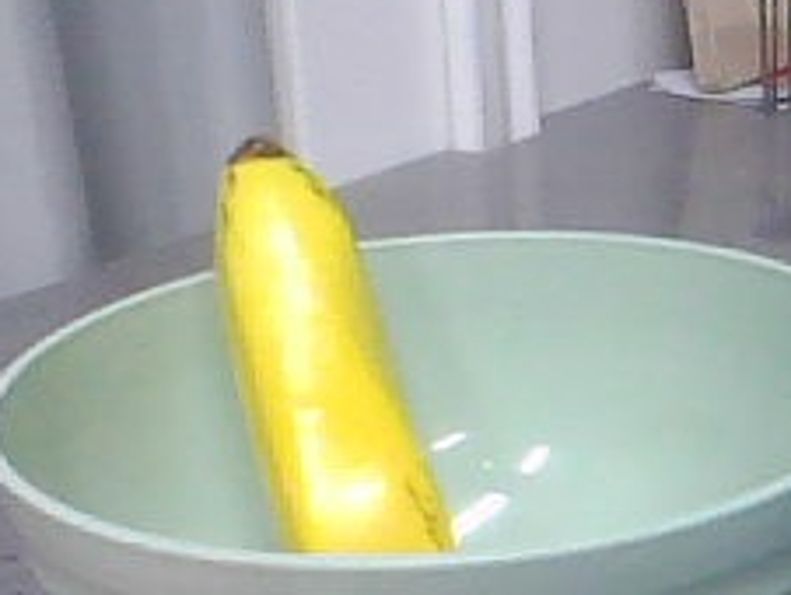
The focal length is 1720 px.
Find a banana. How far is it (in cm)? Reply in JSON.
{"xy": [334, 428], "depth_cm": 39.4}
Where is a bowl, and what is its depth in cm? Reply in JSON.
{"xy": [652, 418], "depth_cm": 44.8}
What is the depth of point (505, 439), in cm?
46.9
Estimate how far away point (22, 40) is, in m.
0.727
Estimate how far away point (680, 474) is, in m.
0.443
